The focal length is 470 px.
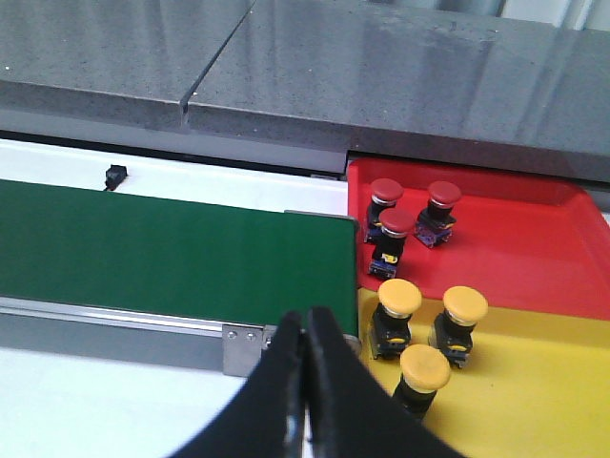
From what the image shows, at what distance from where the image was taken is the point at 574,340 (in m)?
0.47

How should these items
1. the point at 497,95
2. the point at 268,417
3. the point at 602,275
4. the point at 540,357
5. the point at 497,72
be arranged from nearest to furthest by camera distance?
the point at 268,417 → the point at 540,357 → the point at 602,275 → the point at 497,95 → the point at 497,72

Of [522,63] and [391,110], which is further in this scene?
[522,63]

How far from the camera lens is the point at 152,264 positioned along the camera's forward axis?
0.42 metres

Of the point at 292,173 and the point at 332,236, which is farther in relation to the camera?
the point at 292,173

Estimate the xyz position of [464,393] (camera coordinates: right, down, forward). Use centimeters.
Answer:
(14.6, 15.7, 42.4)

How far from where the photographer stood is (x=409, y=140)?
61.4 cm

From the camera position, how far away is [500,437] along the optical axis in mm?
394

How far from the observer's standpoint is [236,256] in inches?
17.28

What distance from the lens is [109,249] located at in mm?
432

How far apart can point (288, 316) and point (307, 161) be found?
0.57 m

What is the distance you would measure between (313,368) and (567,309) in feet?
1.53

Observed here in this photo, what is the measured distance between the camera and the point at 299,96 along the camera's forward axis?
65.8cm

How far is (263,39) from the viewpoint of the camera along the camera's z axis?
82.1 cm

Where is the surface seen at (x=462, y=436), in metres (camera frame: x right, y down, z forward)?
(0.133, 0.181, 0.392)

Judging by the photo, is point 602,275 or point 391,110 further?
point 391,110

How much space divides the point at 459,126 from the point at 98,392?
0.52m

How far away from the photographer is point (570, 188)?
25.24 inches

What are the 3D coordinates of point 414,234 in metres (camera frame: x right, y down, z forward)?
(0.140, 0.020, 0.588)

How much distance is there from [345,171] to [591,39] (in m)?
0.71

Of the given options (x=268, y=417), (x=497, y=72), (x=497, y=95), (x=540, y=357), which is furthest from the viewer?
(x=497, y=72)

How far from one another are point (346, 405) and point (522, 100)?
2.447 ft

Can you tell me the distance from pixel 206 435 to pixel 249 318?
0.33 m
